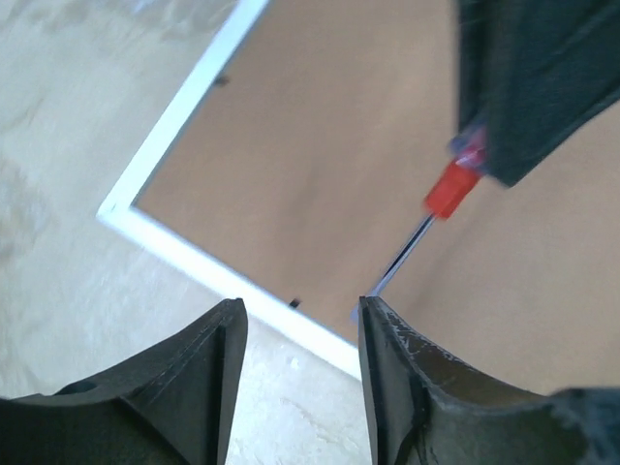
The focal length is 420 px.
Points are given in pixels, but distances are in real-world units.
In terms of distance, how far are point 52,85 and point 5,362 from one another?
0.591ft

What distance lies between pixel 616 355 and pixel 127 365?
0.29m

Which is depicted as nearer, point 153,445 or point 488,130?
point 153,445

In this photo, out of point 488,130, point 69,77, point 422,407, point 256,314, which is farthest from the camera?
point 69,77

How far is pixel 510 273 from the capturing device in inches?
10.25

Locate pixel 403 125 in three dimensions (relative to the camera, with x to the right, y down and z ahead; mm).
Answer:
(61, -69, 269)

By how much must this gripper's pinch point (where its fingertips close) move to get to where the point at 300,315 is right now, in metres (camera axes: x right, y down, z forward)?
(-0.003, 0.024, 0.107)

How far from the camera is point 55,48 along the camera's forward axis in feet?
0.93

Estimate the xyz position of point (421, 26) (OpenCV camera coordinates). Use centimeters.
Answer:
(7.6, -13.9, 27.8)

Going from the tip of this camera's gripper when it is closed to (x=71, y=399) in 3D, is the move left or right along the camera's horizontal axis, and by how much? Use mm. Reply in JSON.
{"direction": "left", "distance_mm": 32}

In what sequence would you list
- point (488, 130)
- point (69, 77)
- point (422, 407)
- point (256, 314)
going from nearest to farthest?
point (422, 407) → point (488, 130) → point (256, 314) → point (69, 77)

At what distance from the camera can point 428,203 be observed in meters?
0.15

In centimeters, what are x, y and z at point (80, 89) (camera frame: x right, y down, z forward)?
(-15.2, -9.5, 28.0)

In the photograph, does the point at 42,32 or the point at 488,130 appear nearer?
the point at 488,130

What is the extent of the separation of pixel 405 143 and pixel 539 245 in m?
0.11

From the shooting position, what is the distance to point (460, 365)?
0.09 m

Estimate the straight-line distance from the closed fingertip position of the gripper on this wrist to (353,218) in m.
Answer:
0.12

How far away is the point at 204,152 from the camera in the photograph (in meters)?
0.27

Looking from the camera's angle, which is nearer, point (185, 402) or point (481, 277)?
point (185, 402)

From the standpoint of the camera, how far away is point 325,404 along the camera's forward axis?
0.26 m

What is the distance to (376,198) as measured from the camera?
264 mm

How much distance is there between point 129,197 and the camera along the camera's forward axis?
0.863ft

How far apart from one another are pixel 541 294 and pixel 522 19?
0.20 metres

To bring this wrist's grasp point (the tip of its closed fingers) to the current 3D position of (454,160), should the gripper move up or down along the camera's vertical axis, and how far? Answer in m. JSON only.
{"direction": "up", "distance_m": 0.051}

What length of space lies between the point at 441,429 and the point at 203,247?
0.723 feet

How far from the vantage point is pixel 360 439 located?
25.9 centimetres

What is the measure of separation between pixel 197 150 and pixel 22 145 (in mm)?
116
